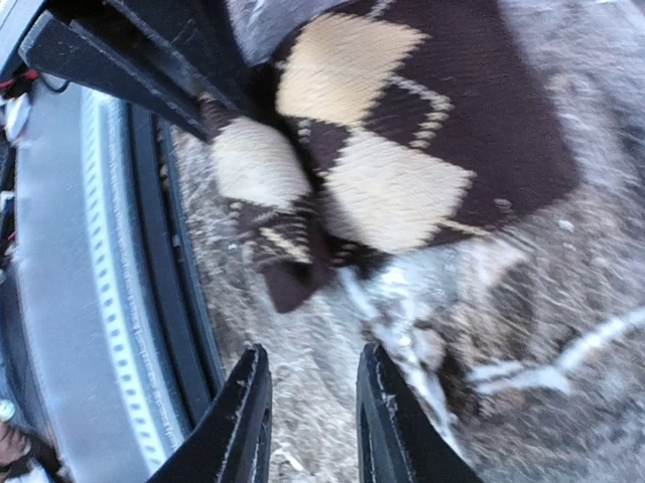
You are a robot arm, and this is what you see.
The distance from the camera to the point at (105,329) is 221 millimetres.
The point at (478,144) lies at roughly 84 millimetres from the camera.
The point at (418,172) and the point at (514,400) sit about 75 millimetres from each other.
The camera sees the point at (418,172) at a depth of 90 millimetres.
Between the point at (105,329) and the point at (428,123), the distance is 250 millimetres.
